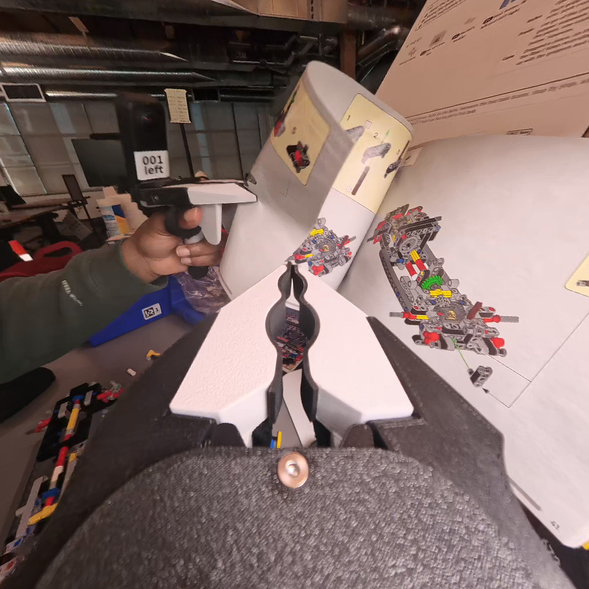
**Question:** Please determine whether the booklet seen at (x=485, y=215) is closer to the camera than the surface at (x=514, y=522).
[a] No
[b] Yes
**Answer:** [a] No

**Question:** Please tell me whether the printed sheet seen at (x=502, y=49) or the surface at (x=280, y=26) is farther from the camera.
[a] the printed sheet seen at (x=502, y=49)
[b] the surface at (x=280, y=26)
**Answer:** [b] the surface at (x=280, y=26)

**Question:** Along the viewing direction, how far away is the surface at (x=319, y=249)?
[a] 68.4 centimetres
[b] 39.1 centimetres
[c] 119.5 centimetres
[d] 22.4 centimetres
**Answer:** [d] 22.4 centimetres

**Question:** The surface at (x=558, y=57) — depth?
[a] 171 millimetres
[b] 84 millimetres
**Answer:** [a] 171 millimetres

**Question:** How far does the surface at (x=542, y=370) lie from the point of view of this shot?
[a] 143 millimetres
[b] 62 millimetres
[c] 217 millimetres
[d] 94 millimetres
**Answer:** [a] 143 millimetres

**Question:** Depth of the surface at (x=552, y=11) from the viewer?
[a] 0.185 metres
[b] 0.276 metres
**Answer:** [a] 0.185 metres

